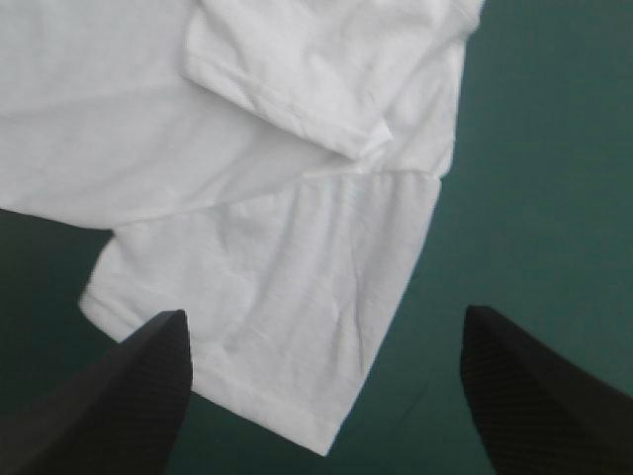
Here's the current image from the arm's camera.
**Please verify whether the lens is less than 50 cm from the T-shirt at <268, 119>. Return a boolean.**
true

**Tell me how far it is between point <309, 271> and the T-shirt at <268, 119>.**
approx 103 mm

